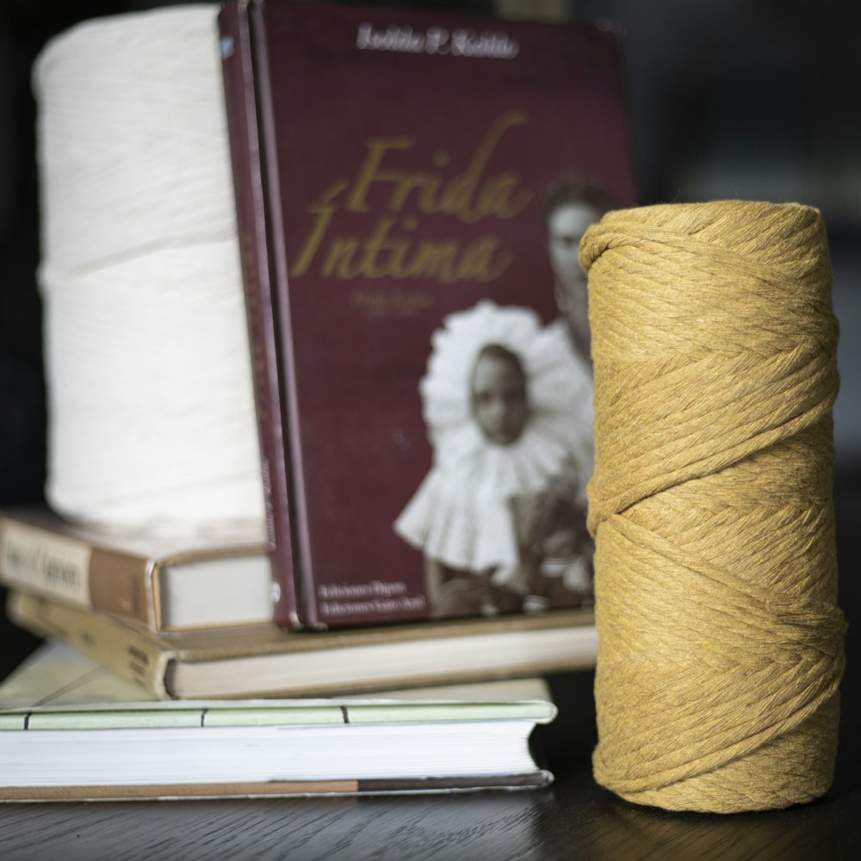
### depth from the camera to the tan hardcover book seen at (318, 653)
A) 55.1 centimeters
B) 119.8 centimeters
A

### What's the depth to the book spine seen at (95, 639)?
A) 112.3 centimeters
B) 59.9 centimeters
B

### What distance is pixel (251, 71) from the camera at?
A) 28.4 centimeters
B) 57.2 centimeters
B

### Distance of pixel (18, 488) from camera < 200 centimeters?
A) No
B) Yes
B

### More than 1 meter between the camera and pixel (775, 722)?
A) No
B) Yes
A

